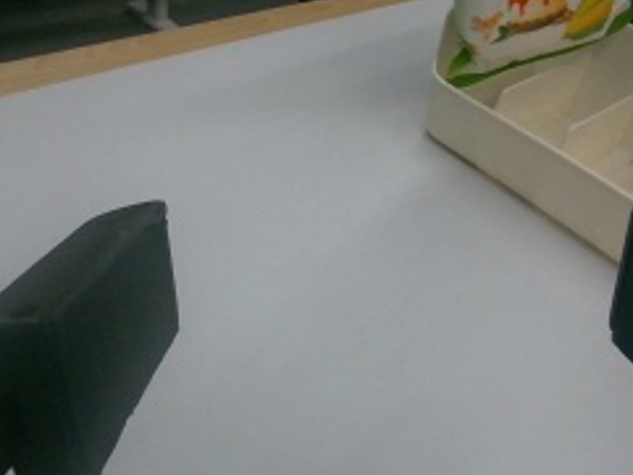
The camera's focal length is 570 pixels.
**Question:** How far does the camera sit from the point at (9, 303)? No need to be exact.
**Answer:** Approximately 7cm.

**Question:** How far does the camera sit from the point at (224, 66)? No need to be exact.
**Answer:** Approximately 47cm.

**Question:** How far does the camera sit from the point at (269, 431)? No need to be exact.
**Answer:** Approximately 24cm.

